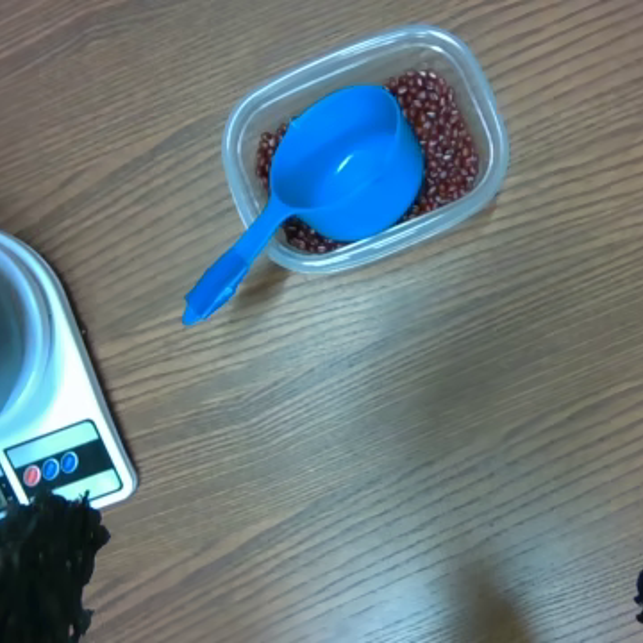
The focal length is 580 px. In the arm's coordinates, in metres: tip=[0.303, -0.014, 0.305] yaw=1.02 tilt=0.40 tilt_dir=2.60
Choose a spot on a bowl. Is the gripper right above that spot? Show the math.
Bowl: at (420, 45)
Going straight down, the gripper lands at: (382, 353)
Gap right in the image: about 0.022 m
Gap up in the image: about 0.187 m
Image right, in the arm's axes = (cos(yaw), sin(yaw)) = (cos(1.02), sin(1.02)) = (0.523, 0.852)
Image up, in the arm's axes = (-sin(yaw), cos(yaw)) = (-0.852, 0.523)
Move = gap right * image right + gap up * image up = 0.022 * (0.523, 0.852) + 0.187 * (-0.852, 0.523) = (-0.148, 0.117) m
New position = tip + move = (0.303, -0.014) + (-0.148, 0.117) = (0.155, 0.103) m
Distance to move = sqrt((-0.148)^2 + 0.117^2) = 0.189 m
Lined up (within 0.02 m)? 0.189 >= 0.02, so no
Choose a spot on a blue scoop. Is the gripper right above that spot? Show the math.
Blue scoop: at (349, 154)
Going straight down, the gripper lands at: (382, 353)
Gap right in the image: about -0.020 m
Gap up in the image: about 0.124 m
Image right, in the arm's axes = (cos(yaw), sin(yaw)) = (cos(1.02), sin(1.02)) = (0.523, 0.852)
Image up, in the arm's axes = (-sin(yaw), cos(yaw)) = (-0.852, 0.523)
Move = gap right * image right + gap up * image up = -0.020 * (0.523, 0.852) + 0.124 * (-0.852, 0.523) = (-0.116, 0.048) m
New position = tip + move = (0.303, -0.014) + (-0.116, 0.048) = (0.187, 0.034) m
Distance to move = sqrt((-0.116)^2 + 0.048^2) = 0.126 m
Lined up (within 0.02 m)? 0.126 >= 0.02, so no
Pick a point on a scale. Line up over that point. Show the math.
Scale: at (50, 447)
Going straight down, the gripper lands at: (382, 353)
Gap right in the image: about -0.229 m
Gap up in the image: about -0.064 m
Image right, in the arm's axes = (cos(yaw), sin(yaw)) = (cos(1.02), sin(1.02)) = (0.523, 0.852)
Image up, in the arm's axes = (-sin(yaw), cos(yaw)) = (-0.852, 0.523)
Move = gap right * image right + gap up * image up = -0.229 * (0.523, 0.852) + (-0.064) * (-0.852, 0.523) = (-0.065, -0.229) m
New position = tip + move = (0.303, -0.014) + (-0.065, -0.229) = (0.238, -0.243) m
Distance to move = sqrt((-0.065)^2 + (-0.229)^2) = 0.238 m
Already lined up (within 0.02 m)? 0.238 >= 0.02, so no
